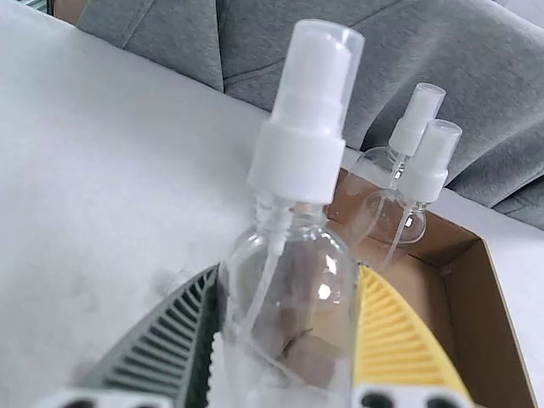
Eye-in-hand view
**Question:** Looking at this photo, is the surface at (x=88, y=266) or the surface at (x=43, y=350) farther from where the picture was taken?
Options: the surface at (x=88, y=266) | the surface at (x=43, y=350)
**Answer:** the surface at (x=88, y=266)

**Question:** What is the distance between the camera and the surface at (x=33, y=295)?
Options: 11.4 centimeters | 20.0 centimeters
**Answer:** 20.0 centimeters

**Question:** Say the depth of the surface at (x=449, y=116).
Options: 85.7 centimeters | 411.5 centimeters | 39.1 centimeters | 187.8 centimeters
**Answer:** 39.1 centimeters

